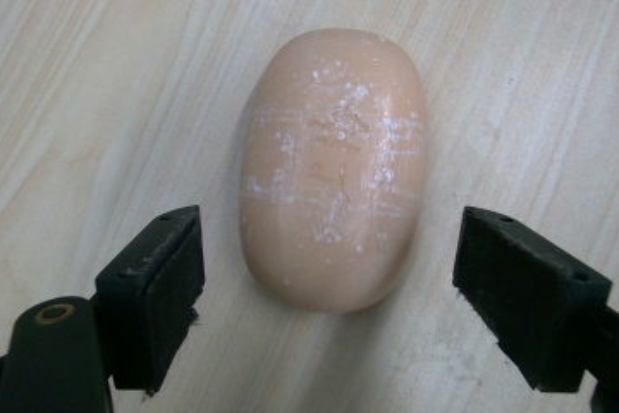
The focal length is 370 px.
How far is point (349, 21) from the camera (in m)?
0.14
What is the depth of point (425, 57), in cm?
13.8
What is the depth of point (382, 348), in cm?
13.1
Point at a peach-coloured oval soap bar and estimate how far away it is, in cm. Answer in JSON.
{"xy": [334, 164], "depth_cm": 10.8}
